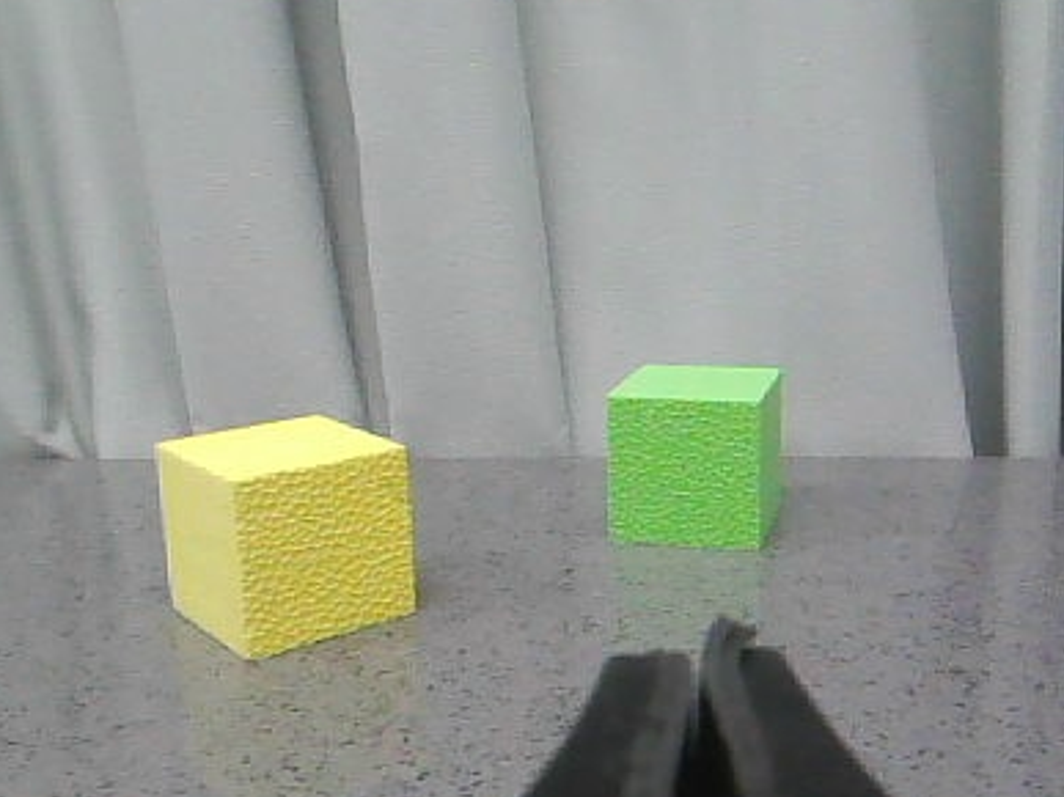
<question>which way does the yellow textured cube at (290, 520) need to move to get to the green foam cube at (694, 430)? left or right?
Options: right | left</question>
<answer>right</answer>
<question>Is the yellow textured cube at (290, 520) wider than 4.9 centimeters in width?
Options: No | Yes</question>
<answer>Yes</answer>
